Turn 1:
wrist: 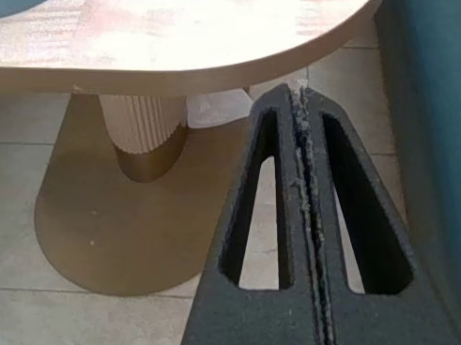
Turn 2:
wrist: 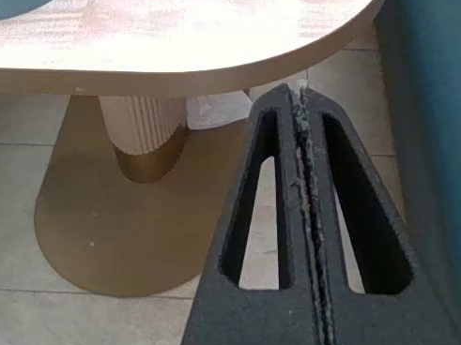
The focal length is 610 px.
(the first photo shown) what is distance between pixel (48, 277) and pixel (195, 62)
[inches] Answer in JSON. {"answer_in": 32.8}
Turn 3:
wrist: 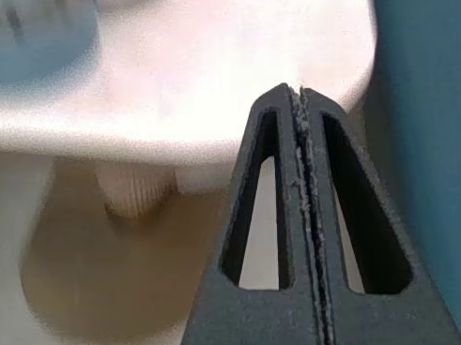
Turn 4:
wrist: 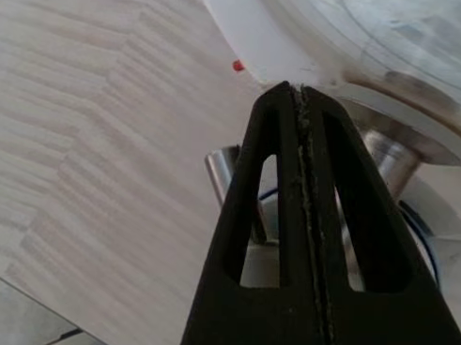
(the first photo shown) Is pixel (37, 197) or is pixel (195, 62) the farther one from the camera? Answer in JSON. {"answer": "pixel (37, 197)"}
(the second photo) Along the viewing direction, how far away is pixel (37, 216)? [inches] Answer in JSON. {"answer_in": 45.3}
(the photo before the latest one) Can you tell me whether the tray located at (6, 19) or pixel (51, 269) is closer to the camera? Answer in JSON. {"answer": "tray located at (6, 19)"}
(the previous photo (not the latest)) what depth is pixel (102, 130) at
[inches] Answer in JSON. {"answer_in": 15.3}
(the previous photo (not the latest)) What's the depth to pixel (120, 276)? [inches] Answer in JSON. {"answer_in": 45.9}
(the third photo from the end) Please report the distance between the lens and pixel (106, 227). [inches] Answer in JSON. {"answer_in": 44.7}
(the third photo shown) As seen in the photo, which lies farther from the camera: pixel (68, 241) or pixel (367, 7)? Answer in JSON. {"answer": "pixel (68, 241)"}
